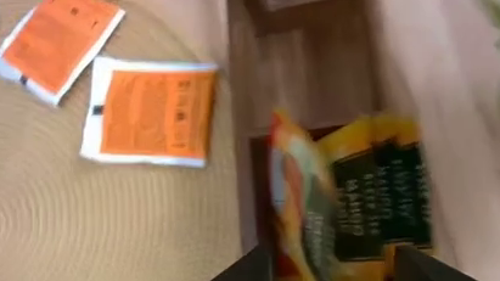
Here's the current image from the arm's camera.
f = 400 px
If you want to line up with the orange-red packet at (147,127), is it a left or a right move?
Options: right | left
left
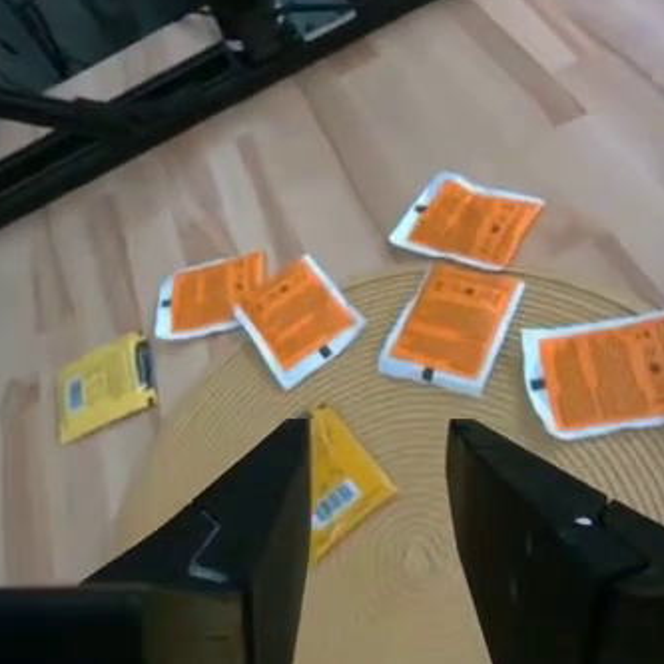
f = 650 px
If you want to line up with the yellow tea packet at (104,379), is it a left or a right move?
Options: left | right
left
